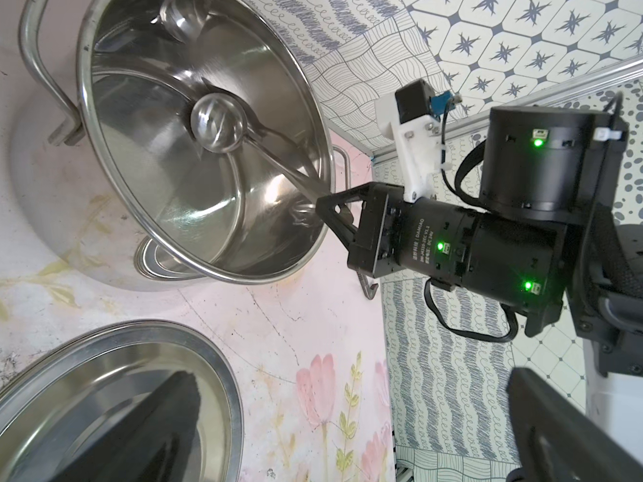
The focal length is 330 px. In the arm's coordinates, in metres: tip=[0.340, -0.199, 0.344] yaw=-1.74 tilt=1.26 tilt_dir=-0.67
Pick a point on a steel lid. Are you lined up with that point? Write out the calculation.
Steel lid: at (79, 389)
Spot straight below the gripper: (10, 398)
Gap right in the image ≈ 0.042 m
Gap up in the image ≈ 0.007 m
Image right, in the arm's axes = (cos(yaw), sin(yaw)) = (cos(-1.74), sin(-1.74)) = (-0.168, -0.986)
Image up, in the arm's axes = (-sin(yaw), cos(yaw)) = (0.986, -0.168)
Move = gap right · image right + gap up · image up = 0.042 · (-0.168, -0.986) + 0.007 · (0.986, -0.168) = (0.000, -0.043) m
New position = tip + move = (0.340, -0.199) + (0.000, -0.043) = (0.340, -0.242) m
Length of the move = √(0.000² + (-0.043)²) = 0.043 m
Lined up (within 0.02 m)? 0.043 ≥ 0.02, so no
